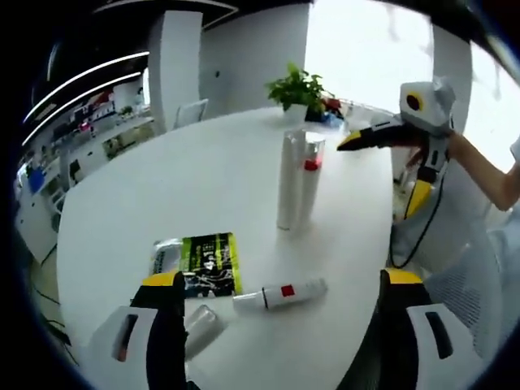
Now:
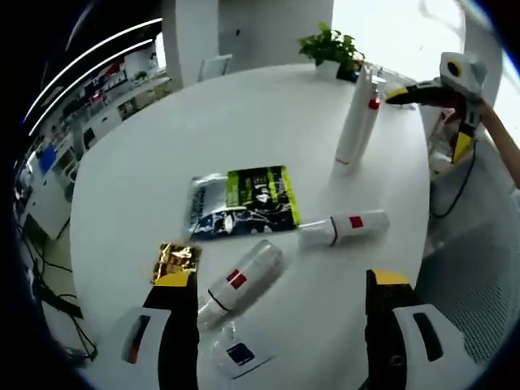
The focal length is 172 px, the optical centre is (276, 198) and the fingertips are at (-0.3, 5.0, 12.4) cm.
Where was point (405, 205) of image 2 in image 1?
[356, 263]
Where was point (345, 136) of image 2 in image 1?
[282, 205]
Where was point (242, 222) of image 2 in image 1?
[191, 286]
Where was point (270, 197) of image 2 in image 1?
[216, 264]
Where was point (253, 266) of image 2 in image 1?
[194, 328]
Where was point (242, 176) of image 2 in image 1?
[194, 243]
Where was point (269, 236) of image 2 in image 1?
[212, 300]
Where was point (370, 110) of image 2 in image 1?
[309, 172]
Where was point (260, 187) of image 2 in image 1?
[208, 254]
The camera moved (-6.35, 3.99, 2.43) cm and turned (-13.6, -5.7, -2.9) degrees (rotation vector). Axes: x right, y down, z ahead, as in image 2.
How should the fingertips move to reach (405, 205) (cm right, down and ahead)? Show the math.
Match in image 1: (356, 263)
Lens distortion: too large to triangulate
Depth: about 23.7 cm
Right of the camera: about 22.5 cm
Down from the camera: about 1.1 cm
Offset = (right, down, depth) - fingertips = (22.5, 1.1, 23.7) - (-0.3, 5.0, 12.4) = (22.8, -3.9, 11.3) cm
Would closing now pinch that exact spot? no
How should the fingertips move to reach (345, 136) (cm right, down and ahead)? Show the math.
Match in image 1: (282, 205)
Lens distortion: too large to triangulate
Depth: about 21.3 cm
Right of the camera: about 9.6 cm
Down from the camera: about -8.6 cm
Offset = (right, down, depth) - fingertips = (9.6, -8.6, 21.3) - (-0.3, 5.0, 12.4) = (9.9, -13.6, 8.9) cm
Would closing now pinch that exact spot? no
